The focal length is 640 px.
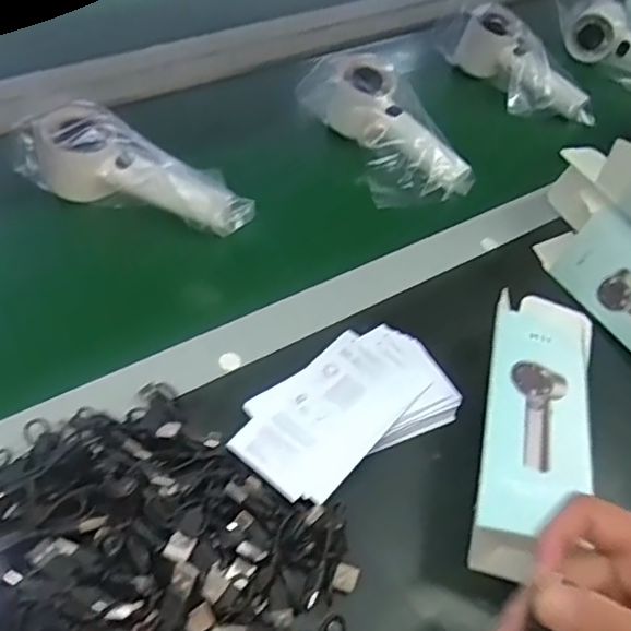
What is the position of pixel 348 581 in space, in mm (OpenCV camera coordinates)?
(19, 148, 357)

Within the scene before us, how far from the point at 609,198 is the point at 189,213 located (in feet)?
1.10

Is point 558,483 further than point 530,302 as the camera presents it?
No

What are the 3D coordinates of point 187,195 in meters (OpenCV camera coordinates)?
(-0.102, -0.095, 0.509)

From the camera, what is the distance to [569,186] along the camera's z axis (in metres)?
0.55

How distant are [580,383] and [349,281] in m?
0.20

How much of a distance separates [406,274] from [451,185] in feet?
0.39

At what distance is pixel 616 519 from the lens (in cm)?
27.9

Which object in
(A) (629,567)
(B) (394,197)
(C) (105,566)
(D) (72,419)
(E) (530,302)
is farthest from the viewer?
(B) (394,197)

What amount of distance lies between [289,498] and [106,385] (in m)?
0.14

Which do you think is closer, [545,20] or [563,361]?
[563,361]

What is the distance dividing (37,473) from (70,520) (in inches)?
1.64

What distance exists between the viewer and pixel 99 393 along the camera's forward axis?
412 mm

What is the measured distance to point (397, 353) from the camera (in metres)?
0.45

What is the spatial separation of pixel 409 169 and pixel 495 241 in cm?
10.9

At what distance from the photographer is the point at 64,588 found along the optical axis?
0.30 m

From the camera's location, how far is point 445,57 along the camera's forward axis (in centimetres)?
77.8

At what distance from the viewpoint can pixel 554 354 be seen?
16.50 inches

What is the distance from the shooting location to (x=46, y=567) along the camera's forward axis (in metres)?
0.31

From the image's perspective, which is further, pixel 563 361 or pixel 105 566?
pixel 563 361

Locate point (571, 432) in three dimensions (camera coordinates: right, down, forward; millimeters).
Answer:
(149, 68, 373)

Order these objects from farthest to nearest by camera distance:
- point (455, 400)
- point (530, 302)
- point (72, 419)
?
point (530, 302), point (455, 400), point (72, 419)

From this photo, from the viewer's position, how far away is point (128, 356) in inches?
25.52
